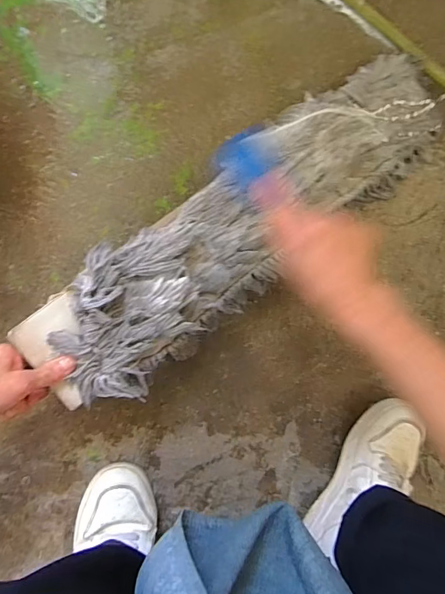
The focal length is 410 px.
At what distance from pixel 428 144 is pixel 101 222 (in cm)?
46.0

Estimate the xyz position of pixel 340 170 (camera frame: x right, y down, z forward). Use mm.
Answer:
(153, -164, 524)

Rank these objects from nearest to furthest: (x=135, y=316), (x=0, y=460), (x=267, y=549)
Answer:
(x=267, y=549), (x=135, y=316), (x=0, y=460)

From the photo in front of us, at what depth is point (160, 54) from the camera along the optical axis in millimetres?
522

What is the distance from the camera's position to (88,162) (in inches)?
20.36

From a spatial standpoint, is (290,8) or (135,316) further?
(290,8)

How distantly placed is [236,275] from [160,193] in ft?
0.509

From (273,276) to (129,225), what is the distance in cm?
20.0

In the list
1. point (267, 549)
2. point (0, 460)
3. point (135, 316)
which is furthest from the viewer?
point (0, 460)

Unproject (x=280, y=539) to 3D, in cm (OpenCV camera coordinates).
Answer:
(5.4, 22.7, 39.0)

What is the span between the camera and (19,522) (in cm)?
51.9

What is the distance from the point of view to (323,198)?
0.526 metres

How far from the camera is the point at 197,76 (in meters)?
0.533

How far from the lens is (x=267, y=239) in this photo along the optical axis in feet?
1.656

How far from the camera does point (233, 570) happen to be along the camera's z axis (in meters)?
0.328

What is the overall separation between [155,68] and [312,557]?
57.1cm

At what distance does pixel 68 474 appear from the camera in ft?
1.752

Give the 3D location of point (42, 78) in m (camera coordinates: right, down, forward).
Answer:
(-0.225, -0.274, 0.499)

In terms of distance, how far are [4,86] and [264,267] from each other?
39.1 centimetres

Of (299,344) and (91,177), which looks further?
(299,344)

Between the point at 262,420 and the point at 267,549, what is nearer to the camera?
the point at 267,549

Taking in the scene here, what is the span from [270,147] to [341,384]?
0.342 metres

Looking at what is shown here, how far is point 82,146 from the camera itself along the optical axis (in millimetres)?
514
